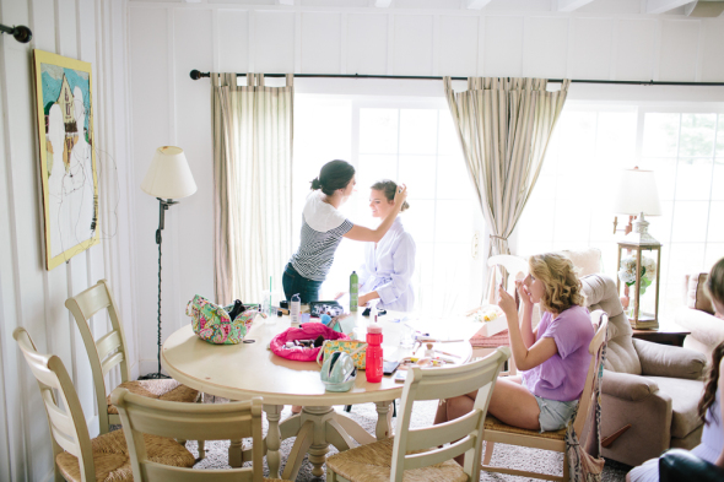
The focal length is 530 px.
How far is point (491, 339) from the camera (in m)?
3.488
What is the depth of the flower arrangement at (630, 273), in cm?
360.0
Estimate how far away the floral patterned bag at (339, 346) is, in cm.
218.4
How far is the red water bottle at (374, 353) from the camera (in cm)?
204.7
